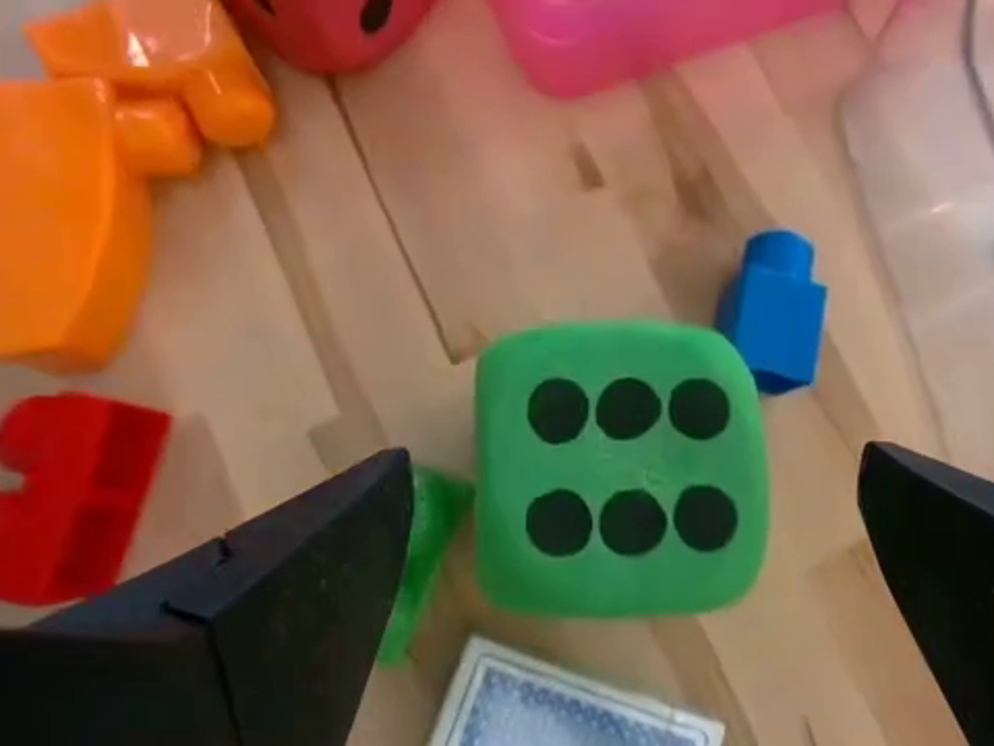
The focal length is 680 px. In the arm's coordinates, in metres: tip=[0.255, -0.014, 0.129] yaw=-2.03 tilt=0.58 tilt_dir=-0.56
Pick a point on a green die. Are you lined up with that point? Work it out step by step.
Green die: pixel (624, 498)
Spot straight below the gripper: (613, 499)
Offset right in the picture ≈ 0.003 m
Offset up in the picture ≈ 0.001 m
Picture right, in the arm's axes = (cos(yaw), sin(yaw)) = (cos(-2.03), sin(-2.03)) = (-0.443, -0.896)
Picture up, in the arm's axes = (-sin(yaw), cos(yaw)) = (0.896, -0.443)
Move = offset right × picture right + offset up × picture up = 0.003 × (-0.443, -0.896) + 0.001 × (0.896, -0.443) = (0.000, -0.003) m
New position = tip + move = (0.255, -0.014) + (0.000, -0.003) = (0.255, -0.017) m
Length of the move = √(0.000² + (-0.003)²) = 0.003 m
Lined up (within 0.02 m)? 0.003 < 0.02, so yes
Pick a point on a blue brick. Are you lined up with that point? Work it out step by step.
Blue brick: pixel (777, 307)
Spot straight below the gripper: (613, 499)
Offset right in the picture ≈ 0.064 m
Offset up in the picture ≈ 0.069 m
Picture right, in the arm's axes = (cos(yaw), sin(yaw)) = (cos(-2.03), sin(-2.03)) = (-0.443, -0.896)
Picture up, in the arm's axes = (-sin(yaw), cos(yaw)) = (0.896, -0.443)
Move = offset right × picture right + offset up × picture up = 0.064 × (-0.443, -0.896) + 0.069 × (0.896, -0.443) = (0.033, -0.088) m
New position = tip + move = (0.255, -0.014) + (0.033, -0.088) = (0.288, -0.102) m
Length of the move = √(0.033² + (-0.088)²) = 0.094 m
Lined up (within 0.02 m)? 0.094 ≥ 0.02, so no
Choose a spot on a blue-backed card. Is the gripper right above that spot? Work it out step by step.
Blue-backed card: pixel (582, 703)
Spot straight below the gripper: (613, 499)
Offset right in the picture ≈ -0.004 m
Offset up in the picture ≈ -0.064 m
Picture right, in the arm's axes = (cos(yaw), sin(yaw)) = (cos(-2.03), sin(-2.03)) = (-0.443, -0.896)
Picture up, in the arm's axes = (-sin(yaw), cos(yaw)) = (0.896, -0.443)
Move = offset right × picture right + offset up × picture up = -0.004 × (-0.443, -0.896) + (-0.064) × (0.896, -0.443) = (-0.056, 0.032) m
New position = tip + move = (0.255, -0.014) + (-0.056, 0.032) = (0.199, 0.018) m
Length of the move = √((-0.056)² + 0.032²) = 0.064 m
Lined up (within 0.02 m)? 0.064 ≥ 0.02, so no
